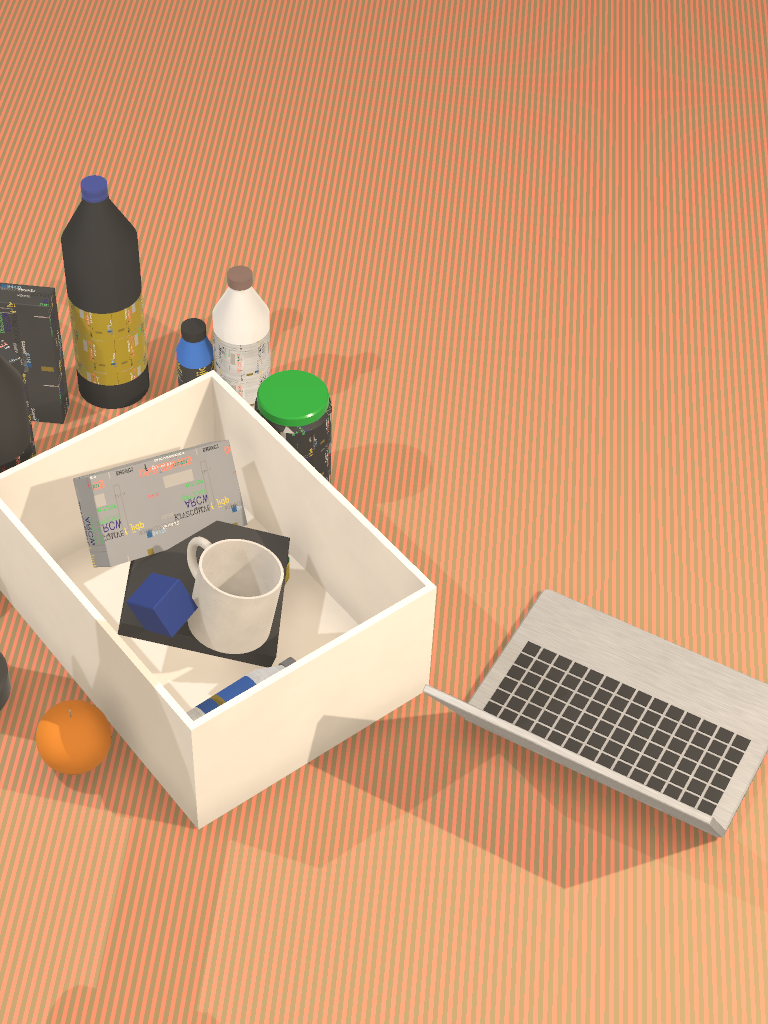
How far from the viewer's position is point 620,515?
2.210 meters

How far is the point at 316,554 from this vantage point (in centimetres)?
208.9

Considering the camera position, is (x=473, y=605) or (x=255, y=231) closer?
(x=473, y=605)

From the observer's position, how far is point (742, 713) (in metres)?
2.003

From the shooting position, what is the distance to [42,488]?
2.037m

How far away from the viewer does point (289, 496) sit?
2.078m

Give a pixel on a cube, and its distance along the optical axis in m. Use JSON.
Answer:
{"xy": [162, 604], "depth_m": 1.896}

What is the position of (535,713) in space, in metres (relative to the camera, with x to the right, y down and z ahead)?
(0.161, 0.215, 1.993)

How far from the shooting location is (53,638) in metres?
2.013

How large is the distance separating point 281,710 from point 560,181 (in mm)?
1090

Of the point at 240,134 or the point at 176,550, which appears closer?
the point at 176,550

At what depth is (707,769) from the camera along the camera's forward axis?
6.400ft

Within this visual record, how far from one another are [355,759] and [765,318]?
89.2 centimetres

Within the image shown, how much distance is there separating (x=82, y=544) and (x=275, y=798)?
40.9 centimetres

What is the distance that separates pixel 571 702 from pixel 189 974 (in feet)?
1.653

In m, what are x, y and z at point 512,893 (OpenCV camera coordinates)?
(0.128, 0.379, 1.857)

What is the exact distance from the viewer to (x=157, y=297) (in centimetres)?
244.8

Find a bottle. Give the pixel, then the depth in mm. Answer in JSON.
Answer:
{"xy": [105, 300], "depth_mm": 2176}

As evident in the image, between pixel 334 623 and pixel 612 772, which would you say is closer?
pixel 612 772
